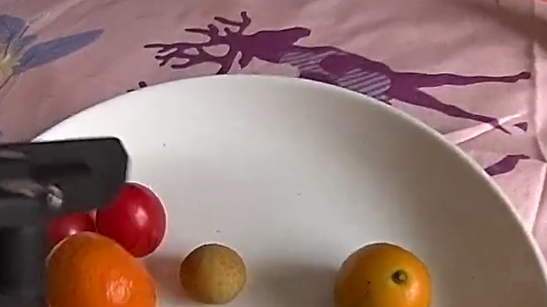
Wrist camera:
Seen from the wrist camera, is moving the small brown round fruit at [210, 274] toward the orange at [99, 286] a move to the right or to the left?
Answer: Left
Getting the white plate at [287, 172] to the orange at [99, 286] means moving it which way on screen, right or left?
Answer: Left
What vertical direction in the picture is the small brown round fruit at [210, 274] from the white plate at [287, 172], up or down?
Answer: Down
